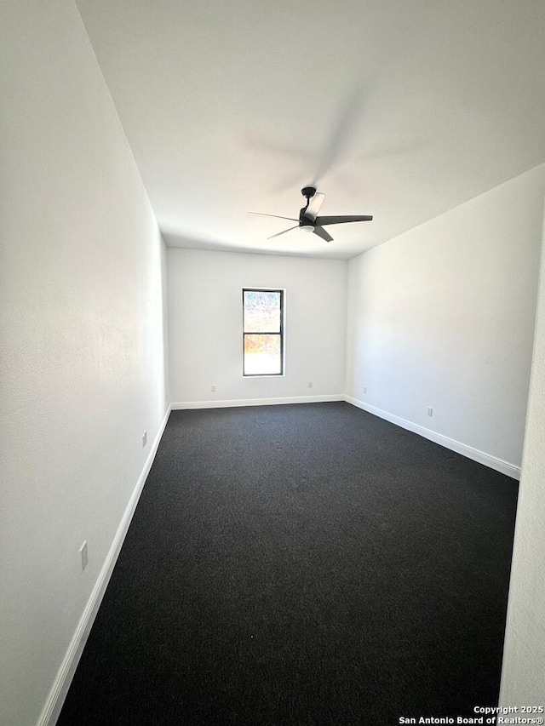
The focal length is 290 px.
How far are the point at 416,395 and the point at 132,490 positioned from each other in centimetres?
349

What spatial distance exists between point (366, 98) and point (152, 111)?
4.41 ft

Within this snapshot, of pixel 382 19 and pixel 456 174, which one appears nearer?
pixel 382 19

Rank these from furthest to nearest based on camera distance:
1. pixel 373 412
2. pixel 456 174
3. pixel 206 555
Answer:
pixel 373 412 > pixel 456 174 > pixel 206 555

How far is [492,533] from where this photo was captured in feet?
6.38

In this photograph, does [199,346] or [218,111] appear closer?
[218,111]

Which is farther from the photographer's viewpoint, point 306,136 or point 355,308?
point 355,308

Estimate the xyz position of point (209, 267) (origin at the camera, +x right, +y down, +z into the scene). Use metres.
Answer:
(-1.08, -1.64, 4.92)

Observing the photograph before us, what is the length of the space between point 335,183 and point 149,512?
3.22 m

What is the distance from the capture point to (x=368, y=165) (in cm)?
239

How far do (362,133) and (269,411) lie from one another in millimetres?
3832

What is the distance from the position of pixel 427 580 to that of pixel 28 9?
2.86m

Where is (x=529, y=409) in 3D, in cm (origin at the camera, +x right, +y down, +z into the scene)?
(60, 11, 67)

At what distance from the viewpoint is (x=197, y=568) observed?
1607 millimetres

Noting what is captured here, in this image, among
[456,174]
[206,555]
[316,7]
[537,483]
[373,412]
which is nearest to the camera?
[537,483]

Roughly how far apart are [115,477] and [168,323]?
3444 mm

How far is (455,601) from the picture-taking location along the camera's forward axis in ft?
4.70

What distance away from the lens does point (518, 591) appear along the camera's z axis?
693 millimetres

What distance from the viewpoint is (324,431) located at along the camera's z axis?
3.97 meters

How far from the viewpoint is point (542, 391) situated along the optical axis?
2.12 ft

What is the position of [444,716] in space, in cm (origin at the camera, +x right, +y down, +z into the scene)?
(60, 123, 99)

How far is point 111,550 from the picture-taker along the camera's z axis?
159 cm

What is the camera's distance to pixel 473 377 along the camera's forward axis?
3.06 metres
